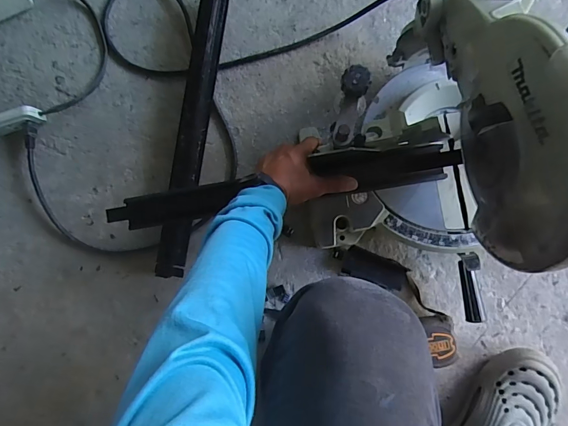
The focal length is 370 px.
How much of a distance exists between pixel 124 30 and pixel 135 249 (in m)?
0.445

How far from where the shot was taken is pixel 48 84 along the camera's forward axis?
0.752 meters

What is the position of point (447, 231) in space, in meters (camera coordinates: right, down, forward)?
(0.253, 0.029, 0.596)

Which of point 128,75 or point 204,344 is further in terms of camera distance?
point 128,75

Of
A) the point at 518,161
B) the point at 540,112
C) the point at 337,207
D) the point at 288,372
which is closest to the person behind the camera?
the point at 288,372

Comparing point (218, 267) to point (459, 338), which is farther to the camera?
point (459, 338)

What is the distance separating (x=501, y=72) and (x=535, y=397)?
1.631 feet

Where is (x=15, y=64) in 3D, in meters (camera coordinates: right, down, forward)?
(-0.571, -0.316, 0.761)

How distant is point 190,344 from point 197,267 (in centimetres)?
9.1

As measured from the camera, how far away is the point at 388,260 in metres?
0.666

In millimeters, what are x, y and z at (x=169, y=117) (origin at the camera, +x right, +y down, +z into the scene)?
(-224, -184, 711)

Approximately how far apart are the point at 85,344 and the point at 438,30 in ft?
2.652

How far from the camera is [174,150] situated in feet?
2.330

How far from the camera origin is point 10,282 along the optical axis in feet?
2.375

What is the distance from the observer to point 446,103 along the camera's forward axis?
58.5cm

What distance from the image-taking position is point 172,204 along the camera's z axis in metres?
0.681

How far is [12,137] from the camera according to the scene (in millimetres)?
737

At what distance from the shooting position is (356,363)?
0.273m

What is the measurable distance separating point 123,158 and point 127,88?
0.144 m

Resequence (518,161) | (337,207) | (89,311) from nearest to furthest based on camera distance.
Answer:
(518,161) < (337,207) < (89,311)

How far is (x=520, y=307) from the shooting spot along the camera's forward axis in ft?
2.151

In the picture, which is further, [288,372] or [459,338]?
[459,338]

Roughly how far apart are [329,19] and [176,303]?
0.611 m
